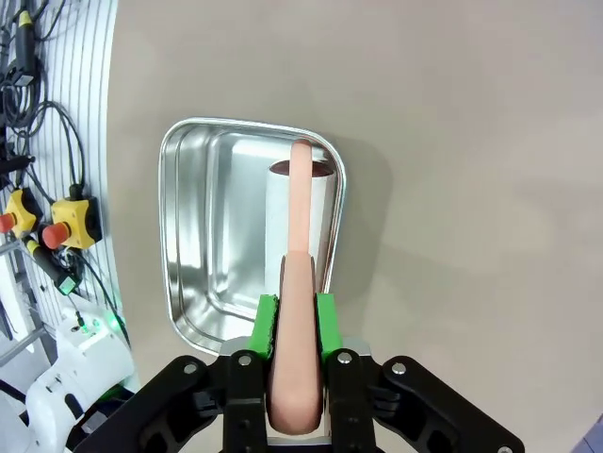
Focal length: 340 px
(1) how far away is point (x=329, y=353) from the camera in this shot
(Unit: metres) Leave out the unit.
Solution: 0.115
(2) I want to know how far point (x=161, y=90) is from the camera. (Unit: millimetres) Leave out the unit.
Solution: 260
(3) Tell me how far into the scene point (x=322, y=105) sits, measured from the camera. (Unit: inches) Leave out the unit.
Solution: 9.1
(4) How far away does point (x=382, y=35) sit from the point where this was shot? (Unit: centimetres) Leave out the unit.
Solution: 20.3
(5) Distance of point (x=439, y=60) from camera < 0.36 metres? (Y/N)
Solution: Y
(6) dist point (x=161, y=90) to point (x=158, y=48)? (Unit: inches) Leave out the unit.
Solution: 1.5
